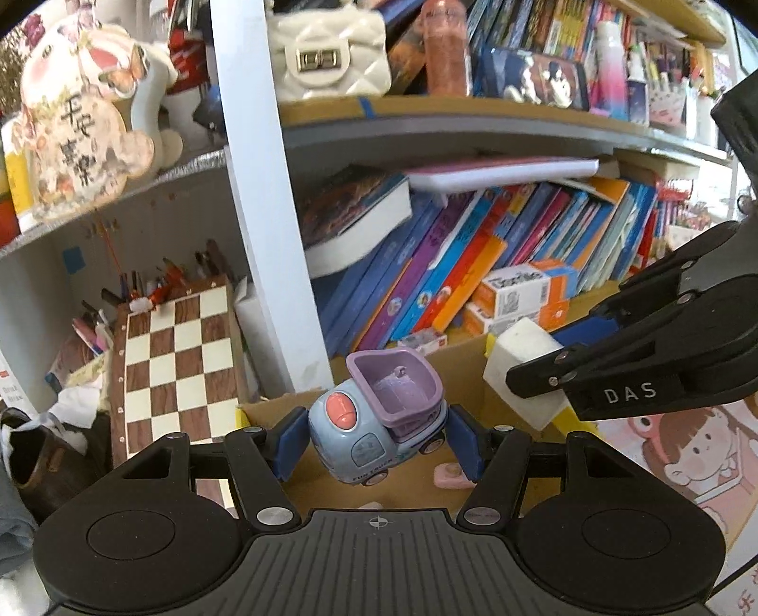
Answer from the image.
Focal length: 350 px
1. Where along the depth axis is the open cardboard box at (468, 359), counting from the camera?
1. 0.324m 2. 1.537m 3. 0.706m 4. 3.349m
1. 0.324m
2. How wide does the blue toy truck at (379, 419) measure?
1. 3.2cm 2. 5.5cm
2. 5.5cm
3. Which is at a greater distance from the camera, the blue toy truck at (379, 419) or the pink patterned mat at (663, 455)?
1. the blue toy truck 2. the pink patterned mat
2. the pink patterned mat
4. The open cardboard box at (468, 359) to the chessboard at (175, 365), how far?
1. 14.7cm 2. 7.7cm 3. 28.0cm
3. 28.0cm
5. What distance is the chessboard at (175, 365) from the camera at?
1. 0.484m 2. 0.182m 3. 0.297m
3. 0.297m
